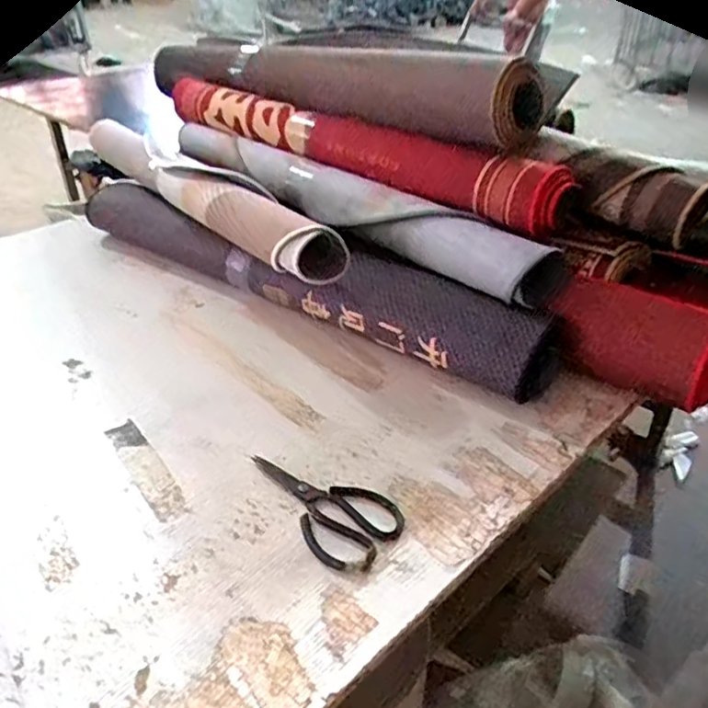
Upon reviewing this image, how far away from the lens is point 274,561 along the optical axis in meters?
0.665

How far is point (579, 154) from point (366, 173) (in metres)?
0.385

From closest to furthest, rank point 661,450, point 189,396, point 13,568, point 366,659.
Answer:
point 366,659, point 13,568, point 189,396, point 661,450

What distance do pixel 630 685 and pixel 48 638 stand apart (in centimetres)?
114.6

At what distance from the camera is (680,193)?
33.18 inches

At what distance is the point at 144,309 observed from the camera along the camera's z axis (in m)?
1.064

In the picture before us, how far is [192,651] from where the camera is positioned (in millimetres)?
583

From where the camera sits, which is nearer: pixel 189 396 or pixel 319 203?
pixel 189 396

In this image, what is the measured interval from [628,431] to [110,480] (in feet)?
4.864

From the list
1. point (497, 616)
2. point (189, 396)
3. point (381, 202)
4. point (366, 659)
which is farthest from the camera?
point (497, 616)

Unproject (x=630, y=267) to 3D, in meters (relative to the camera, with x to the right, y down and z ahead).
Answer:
(0.453, -0.143, 1.016)

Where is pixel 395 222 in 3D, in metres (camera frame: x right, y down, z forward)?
(0.068, -0.213, 1.007)

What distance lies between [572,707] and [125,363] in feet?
3.462

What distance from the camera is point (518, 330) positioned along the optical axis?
888mm

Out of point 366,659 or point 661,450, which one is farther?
point 661,450

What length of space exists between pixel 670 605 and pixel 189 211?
4.601 ft

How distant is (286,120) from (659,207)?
697 millimetres

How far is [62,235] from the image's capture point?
4.230 ft

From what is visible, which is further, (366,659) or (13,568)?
(13,568)

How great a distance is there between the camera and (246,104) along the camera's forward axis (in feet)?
4.120

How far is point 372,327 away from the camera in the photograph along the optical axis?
92.4 centimetres

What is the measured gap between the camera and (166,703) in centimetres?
54.5

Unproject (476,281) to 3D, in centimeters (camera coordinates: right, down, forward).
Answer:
(18.1, -10.7, 91.6)
